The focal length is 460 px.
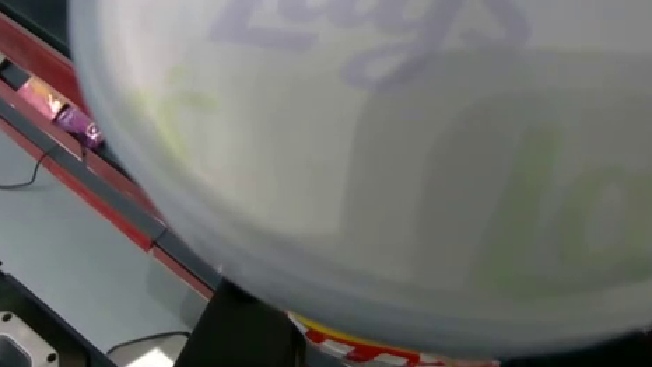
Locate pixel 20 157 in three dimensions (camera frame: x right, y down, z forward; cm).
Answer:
(-90.6, -7.6, 141.2)

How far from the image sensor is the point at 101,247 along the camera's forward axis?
1249 millimetres

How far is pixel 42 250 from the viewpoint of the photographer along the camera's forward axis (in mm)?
1277

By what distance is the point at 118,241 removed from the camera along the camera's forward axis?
4.090 ft

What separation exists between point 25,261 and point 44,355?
1036mm

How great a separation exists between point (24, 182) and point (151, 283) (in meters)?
0.532

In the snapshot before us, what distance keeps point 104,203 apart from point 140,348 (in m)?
0.434

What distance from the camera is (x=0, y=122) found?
4.639ft

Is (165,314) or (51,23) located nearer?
(51,23)

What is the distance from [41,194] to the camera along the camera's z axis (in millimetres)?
1350

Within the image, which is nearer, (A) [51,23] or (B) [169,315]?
(A) [51,23]

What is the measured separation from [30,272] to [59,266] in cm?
8.2

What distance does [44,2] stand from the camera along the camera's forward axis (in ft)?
1.397

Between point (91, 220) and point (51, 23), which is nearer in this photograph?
point (51, 23)

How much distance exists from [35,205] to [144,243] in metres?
0.403

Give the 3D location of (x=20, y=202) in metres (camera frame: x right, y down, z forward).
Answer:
(-0.867, 0.054, 1.351)

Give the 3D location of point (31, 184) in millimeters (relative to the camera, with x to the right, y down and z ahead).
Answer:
(-845, 3, 1364)

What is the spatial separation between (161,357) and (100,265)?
38.2cm

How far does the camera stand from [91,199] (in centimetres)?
125.4

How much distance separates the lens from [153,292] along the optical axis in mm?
1179

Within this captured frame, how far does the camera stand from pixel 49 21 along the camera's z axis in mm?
413
